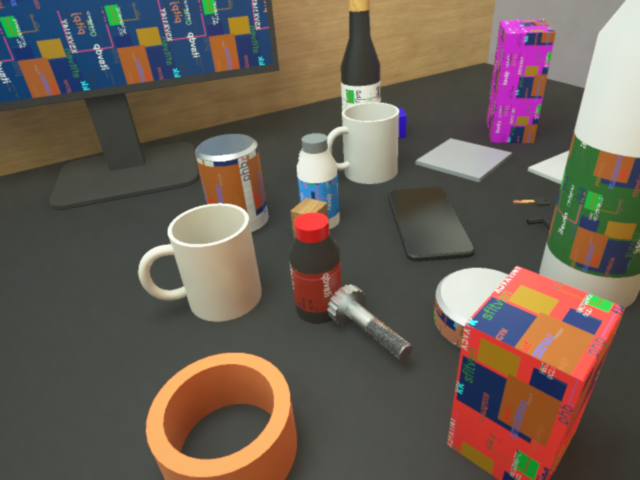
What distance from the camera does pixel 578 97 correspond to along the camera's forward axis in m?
0.918

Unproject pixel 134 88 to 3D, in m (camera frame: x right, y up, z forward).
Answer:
(-0.276, 0.226, 0.692)

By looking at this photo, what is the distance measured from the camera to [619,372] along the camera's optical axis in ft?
1.241

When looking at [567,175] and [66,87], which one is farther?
[66,87]

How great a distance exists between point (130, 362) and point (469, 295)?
31.3 cm

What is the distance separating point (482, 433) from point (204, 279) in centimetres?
26.4

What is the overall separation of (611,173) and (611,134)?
0.032 metres

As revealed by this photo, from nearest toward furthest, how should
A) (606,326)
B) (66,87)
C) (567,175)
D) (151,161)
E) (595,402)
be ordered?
1. (606,326)
2. (595,402)
3. (567,175)
4. (66,87)
5. (151,161)

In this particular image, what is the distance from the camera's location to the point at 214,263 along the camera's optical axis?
1.382ft

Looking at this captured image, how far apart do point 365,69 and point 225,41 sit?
213 mm

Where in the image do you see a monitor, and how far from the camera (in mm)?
(121, 62), 669 mm

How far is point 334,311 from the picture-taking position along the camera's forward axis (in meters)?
0.426

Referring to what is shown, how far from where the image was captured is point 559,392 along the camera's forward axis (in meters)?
0.244

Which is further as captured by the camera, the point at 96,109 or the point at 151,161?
the point at 151,161

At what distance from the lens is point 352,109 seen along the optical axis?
2.250ft

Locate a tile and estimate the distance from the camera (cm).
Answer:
(464, 159), 70.9 cm

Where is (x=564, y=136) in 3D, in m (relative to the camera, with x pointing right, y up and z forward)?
(0.405, 0.171, 0.769)

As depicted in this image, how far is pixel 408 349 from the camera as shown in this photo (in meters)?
0.386

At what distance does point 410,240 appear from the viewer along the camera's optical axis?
1.766 feet
